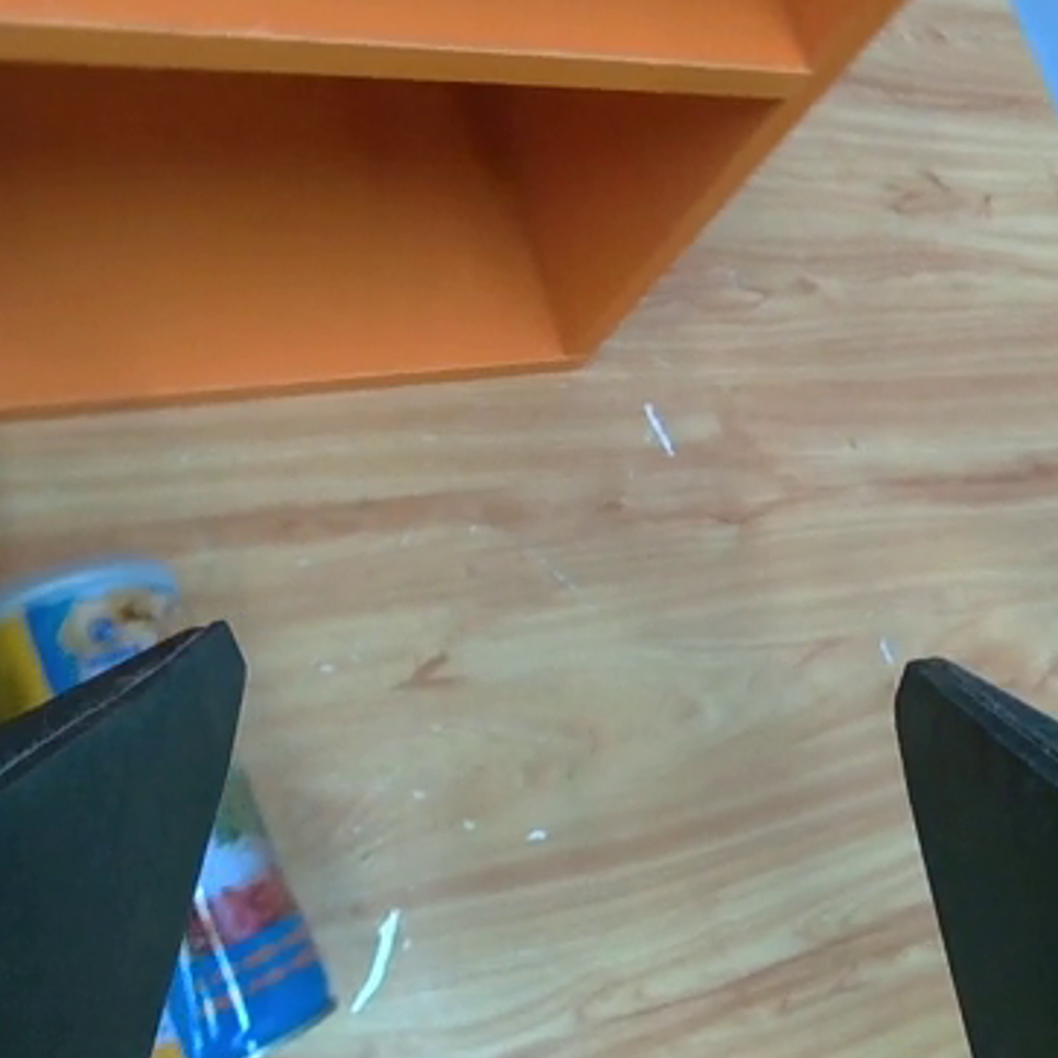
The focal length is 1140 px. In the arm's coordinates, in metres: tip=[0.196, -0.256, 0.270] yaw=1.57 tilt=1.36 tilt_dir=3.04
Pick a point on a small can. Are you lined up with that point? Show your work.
Small can: at (246, 992)
Spot straight below the gripper: (261, 890)
Gap right in the picture ≈ 0.000 m
Gap up in the picture ≈ -0.026 m
Picture right, in the arm's axes = (cos(yaw), sin(yaw)) = (cos(1.57), sin(1.57)) = (0.001, 1.000)
Picture up, in the arm's axes = (-sin(yaw), cos(yaw)) = (-1.000, 0.001)
Move = gap right × picture right + gap up × picture up = 0.000 × (0.001, 1.000) + (-0.026) × (-1.000, 0.001) = (0.026, 0.000) m
Target = tip + move = (0.196, -0.256) + (0.026, 0.000) = (0.222, -0.256) m
Length of the move = √(0.026² + 0.000²) = 0.026 m
Lined up (within 0.02 m)? 0.026 ≥ 0.02, so no
